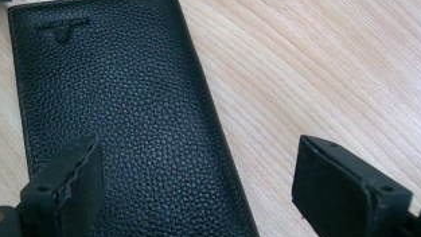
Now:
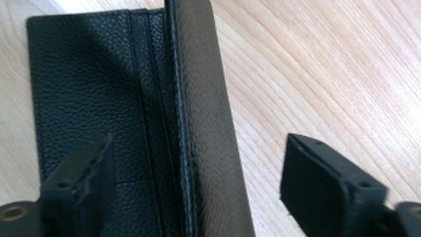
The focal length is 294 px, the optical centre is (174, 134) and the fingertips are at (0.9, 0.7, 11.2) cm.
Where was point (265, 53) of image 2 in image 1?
[260, 38]
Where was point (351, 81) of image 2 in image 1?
[350, 59]
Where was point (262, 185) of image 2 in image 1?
[271, 164]
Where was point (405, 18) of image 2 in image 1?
out of view
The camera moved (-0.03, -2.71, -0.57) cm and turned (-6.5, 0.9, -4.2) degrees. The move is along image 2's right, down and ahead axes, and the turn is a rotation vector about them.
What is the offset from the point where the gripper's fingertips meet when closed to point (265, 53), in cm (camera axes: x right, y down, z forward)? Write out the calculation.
Same point in image 1: (260, 38)
Lens distortion: small
Corrected for the turn = (260, 38) rotated by (6.5, -0.9, 4.2) degrees = (267, 7)
Disparity in y = 7 - 53 = -46 px
Pixels from centre = 7 - 134 = -127 px
Depth = (focal length * move down - pixels from centre * move ahead) / disparity = (294 * (-2.71) - (-127) * (-0.57)) / (-46) = (-796.74 - 72.39) / (-46) = -869.13 / (-46) = 18.9 cm
Right of the camera = (x - centre x) * depth / focal length = (265 - 174) * 18.9 / 294 = 5.8 cm
Down from the camera = (y - centre y) * depth / focal length = (53 - 134) * 18.9 / 294 = -5.2 cm
From the fingertips = (right, down, depth) - fingertips = (5.8, -5.2, 18.9) - (0.9, 0.7, 11.2) = (4.9, -5.9, 7.7) cm
Between the fingers? no
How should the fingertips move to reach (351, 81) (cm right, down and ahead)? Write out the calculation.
Same point in image 1: (350, 59)
Lens distortion: small
Corrected for the turn = (350, 59) rotated by (6.5, -0.9, 4.2) degrees = (356, 37)
Disparity in y = 37 - 81 = -44 px
Pixels from centre = 37 - 134 = -97 px
Depth = (focal length * move down - pixels from centre * move ahead) / disparity = (294 * (-2.71) - (-97) * (-0.57)) / (-44) = (-796.74 - 55.29) / (-44) = -852.03 / (-44) = 19.4 cm
Right of the camera = (x - centre x) * depth / focal length = (351 - 174) * 19.4 / 294 = 11.7 cm
Down from the camera = (y - centre y) * depth / focal length = (81 - 134) * 19.4 / 294 = -3.5 cm
From the fingertips = (right, down, depth) - fingertips = (11.7, -3.5, 19.4) - (0.9, 0.7, 11.2) = (10.8, -4.2, 8.2) cm
Between the fingers? no
